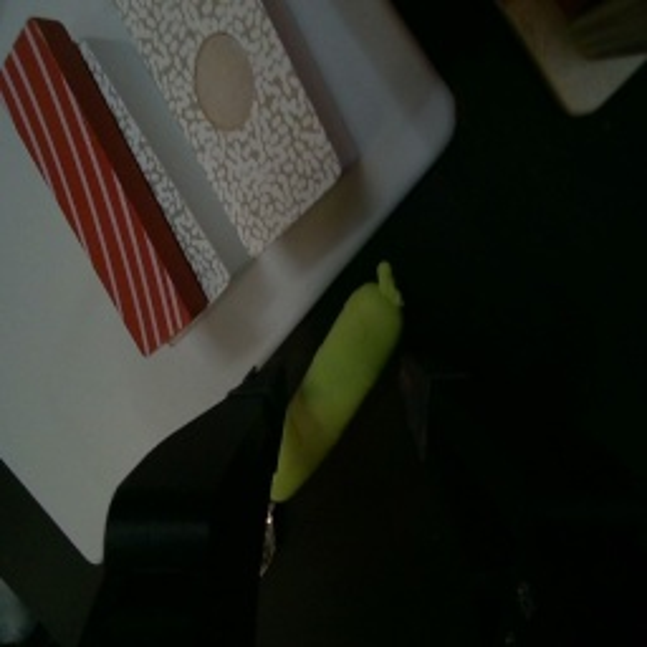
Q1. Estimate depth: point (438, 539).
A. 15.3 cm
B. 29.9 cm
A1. A. 15.3 cm

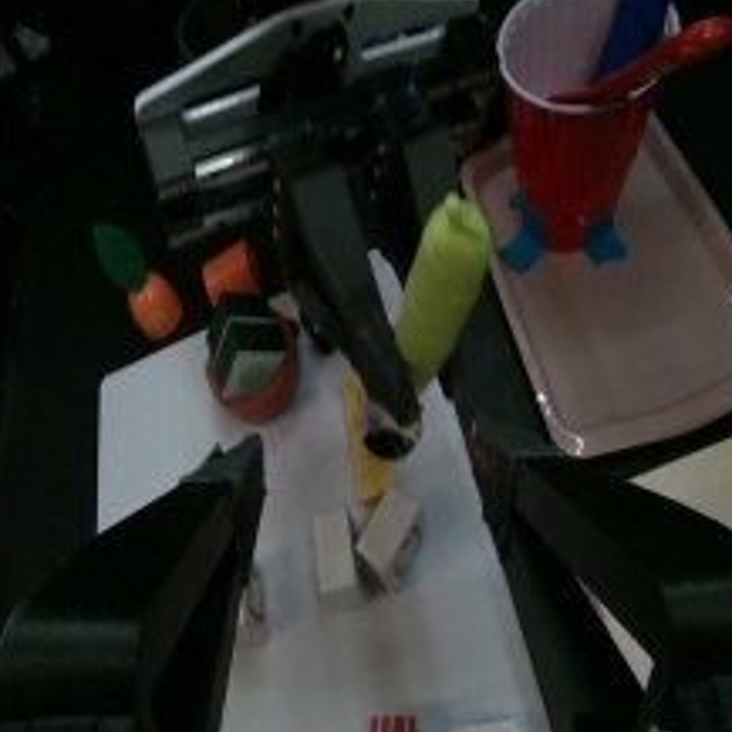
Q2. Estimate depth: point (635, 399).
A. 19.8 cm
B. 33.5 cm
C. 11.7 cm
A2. B. 33.5 cm

